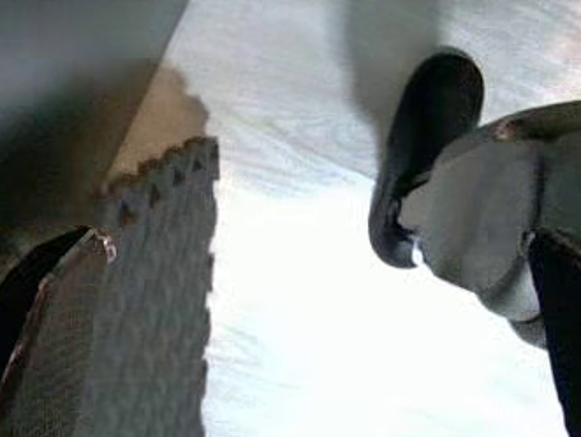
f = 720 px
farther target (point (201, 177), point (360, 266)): point (360, 266)
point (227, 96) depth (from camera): 23.5 inches
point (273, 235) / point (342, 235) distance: 2.3 inches
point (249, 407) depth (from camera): 26.1 inches
